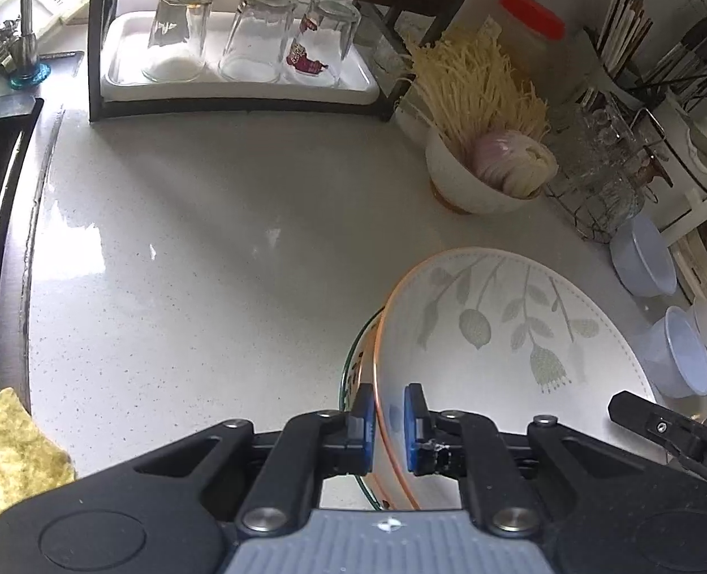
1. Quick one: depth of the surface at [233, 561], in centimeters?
4.9 cm
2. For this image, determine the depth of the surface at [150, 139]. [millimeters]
292 mm
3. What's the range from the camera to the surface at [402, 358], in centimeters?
18.3 cm
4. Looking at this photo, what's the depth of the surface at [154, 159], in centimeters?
28.5 cm
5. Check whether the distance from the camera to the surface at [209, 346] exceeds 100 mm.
yep
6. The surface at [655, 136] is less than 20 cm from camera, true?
nope
